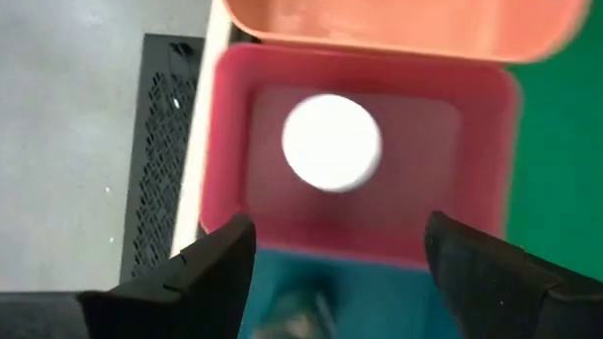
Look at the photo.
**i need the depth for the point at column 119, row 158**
I'd estimate 106.9 cm.

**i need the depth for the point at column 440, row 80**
I'd estimate 21.5 cm.

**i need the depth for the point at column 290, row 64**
I'd estimate 20.6 cm.

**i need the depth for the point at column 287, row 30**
I'd estimate 24.5 cm.

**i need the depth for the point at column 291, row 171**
I'd estimate 24.5 cm.

